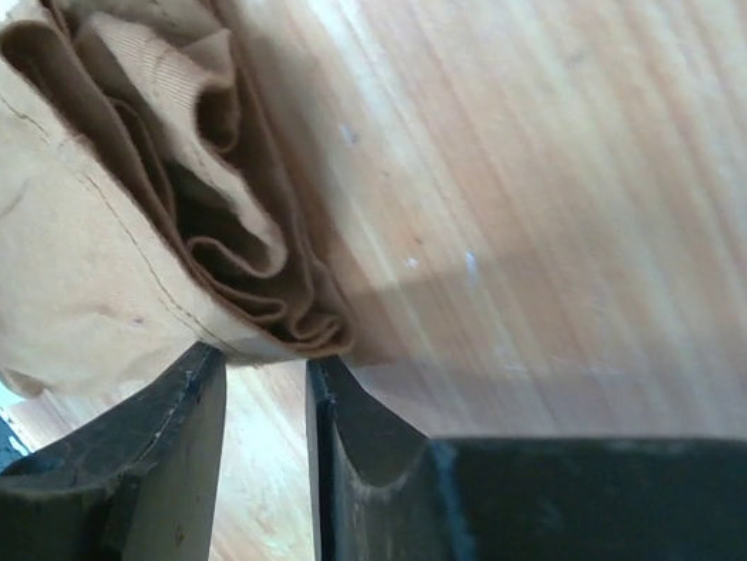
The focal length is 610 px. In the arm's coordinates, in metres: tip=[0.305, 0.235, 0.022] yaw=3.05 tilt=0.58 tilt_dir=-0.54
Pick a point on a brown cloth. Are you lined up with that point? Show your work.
Brown cloth: at (104, 217)
Going straight down, the gripper lands at: (281, 331)
Gap right in the picture: about -0.035 m
Gap up in the picture: about 0.033 m
Picture right, in the arm's axes = (cos(yaw), sin(yaw)) = (cos(3.05), sin(3.05)) = (-0.996, 0.091)
Picture up, in the arm's axes = (-sin(yaw), cos(yaw)) = (-0.091, -0.996)
Move = gap right * picture right + gap up * picture up = -0.035 * (-0.996, 0.091) + 0.033 * (-0.091, -0.996) = (0.032, -0.036) m
Goal = tip + move = (0.305, 0.235) + (0.032, -0.036) = (0.337, 0.199) m
Length of the move = sqrt(0.032^2 + (-0.036)^2) = 0.048 m
Lined up (within 0.02 m)? 0.048 >= 0.02, so no
